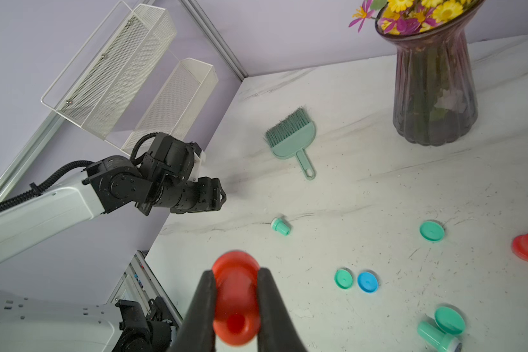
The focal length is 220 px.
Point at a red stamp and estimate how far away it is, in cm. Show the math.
Position in the image: (234, 304)
Endpoints: (216, 298), (256, 298)
Size in the image = 256 - 216 = 40 px
Physical size ≈ 1.4 cm
Distance = focal length × physical size / size in the image = 220 × 1.4 / 40 = 7.7 cm
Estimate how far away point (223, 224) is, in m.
0.56
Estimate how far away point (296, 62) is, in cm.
68.2
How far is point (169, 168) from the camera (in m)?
0.37
